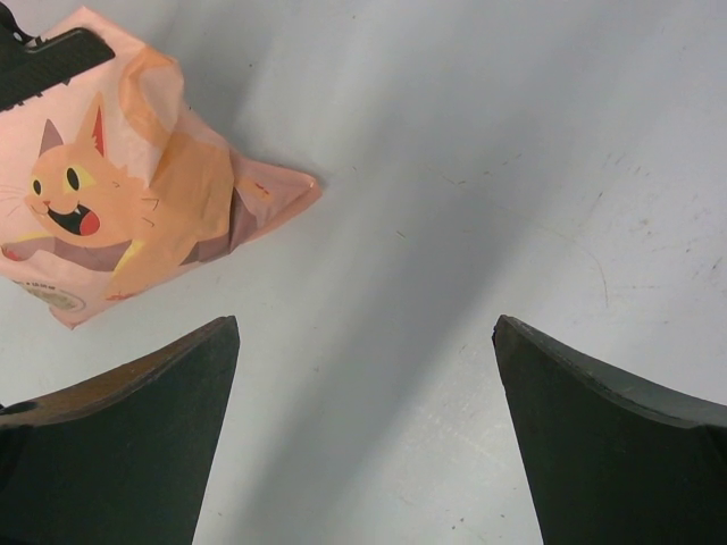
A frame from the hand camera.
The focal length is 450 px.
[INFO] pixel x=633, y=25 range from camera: 32 centimetres
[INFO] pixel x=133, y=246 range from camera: 28 centimetres
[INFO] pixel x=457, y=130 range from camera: 34 centimetres
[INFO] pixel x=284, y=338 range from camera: 37 centimetres
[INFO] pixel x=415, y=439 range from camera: 35 centimetres
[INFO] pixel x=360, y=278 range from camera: 35 centimetres
